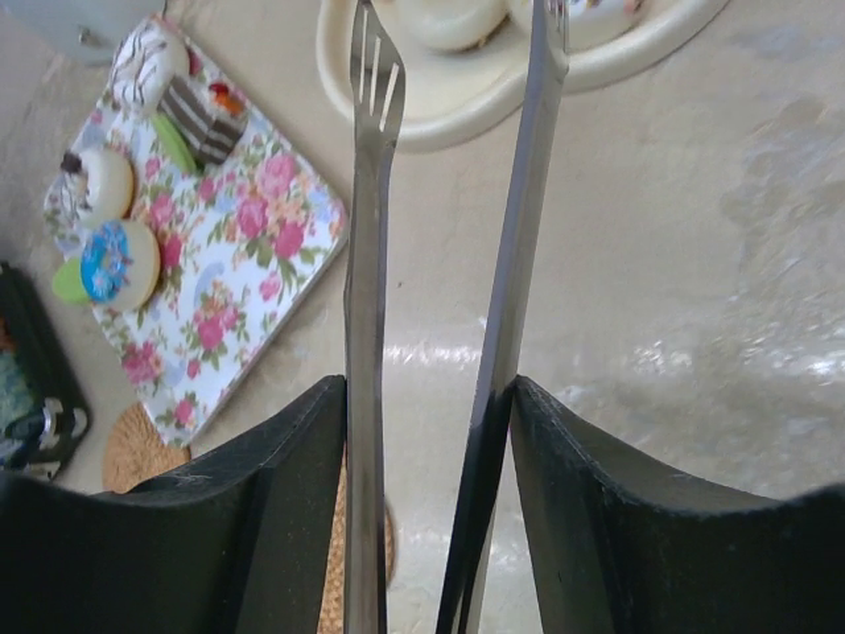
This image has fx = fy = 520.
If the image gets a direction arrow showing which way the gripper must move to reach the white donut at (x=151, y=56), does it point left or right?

left

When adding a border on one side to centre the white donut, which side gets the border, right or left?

left

